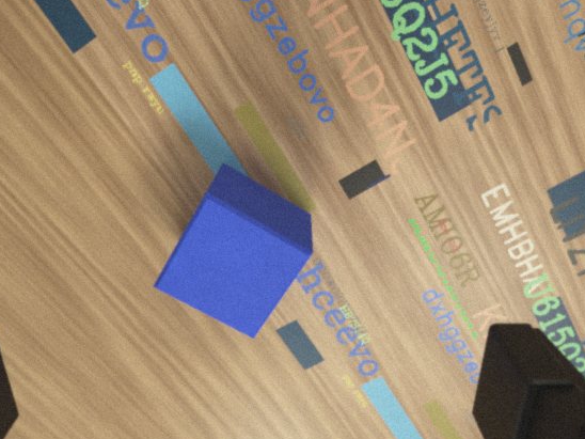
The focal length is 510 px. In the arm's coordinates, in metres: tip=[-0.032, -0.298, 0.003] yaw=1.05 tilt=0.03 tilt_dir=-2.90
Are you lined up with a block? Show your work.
Block: at (238, 252)
Where the gripper would land: (260, 272)
Error right in the picture ≈ -0.007 m
Error up in the picture ≈ 0.008 m
Picture right, in the arm's axes = (cos(yaw), sin(yaw)) = (cos(1.05), sin(1.05)) = (0.498, 0.867)
Picture up, in the arm's axes = (-sin(yaw), cos(yaw)) = (-0.867, 0.498)
Move = error right × picture right + error up × picture up = -0.007 × (0.498, 0.867) + 0.008 × (-0.867, 0.498) = (-0.010, -0.002) m
Goal = tip + move = (-0.032, -0.298) + (-0.010, -0.002) = (-0.042, -0.300) m
Length of the move = √((-0.010)² + (-0.002)²) = 0.010 m
Lined up (within 0.02 m)? 0.010 < 0.02, so yes
